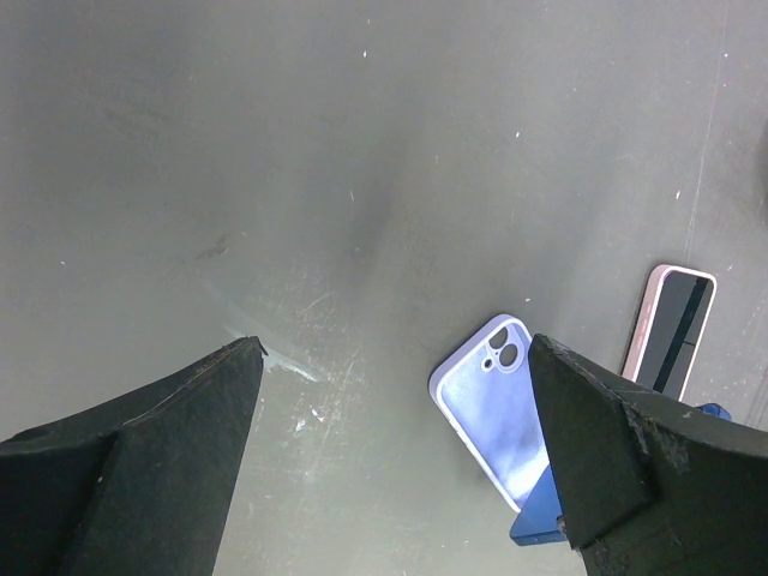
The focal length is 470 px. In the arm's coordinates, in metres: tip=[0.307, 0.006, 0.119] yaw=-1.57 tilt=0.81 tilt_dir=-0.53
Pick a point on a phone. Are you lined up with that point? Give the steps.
Phone: at (678, 297)
Going straight down, the gripper lands at: (300, 290)
Error right in the image: about 0.304 m
Error up in the image: about -0.034 m
Image right, in the arm's axes = (cos(yaw), sin(yaw)) = (cos(-1.57), sin(-1.57)) = (0.001, -1.000)
Image up, in the arm's axes = (-sin(yaw), cos(yaw)) = (1.000, 0.001)
Move = error right * image right + error up * image up = 0.304 * (0.001, -1.000) + (-0.034) * (1.000, 0.001) = (-0.034, -0.304) m
Goal = tip + move = (0.307, 0.006) + (-0.034, -0.304) = (0.273, -0.298) m
Distance to move = sqrt((-0.034)^2 + (-0.304)^2) = 0.306 m
Lined up (within 0.02 m)? 0.306 >= 0.02, so no
